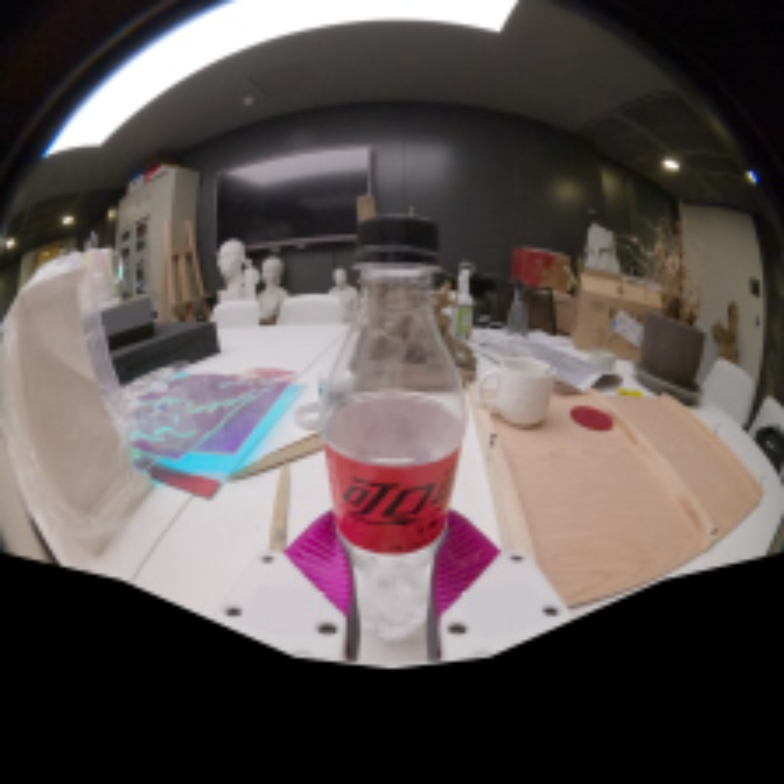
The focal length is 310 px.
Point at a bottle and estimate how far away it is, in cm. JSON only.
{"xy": [393, 425], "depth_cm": 8.1}
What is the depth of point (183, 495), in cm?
28.1
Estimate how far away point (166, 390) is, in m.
0.489
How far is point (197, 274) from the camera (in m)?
2.303
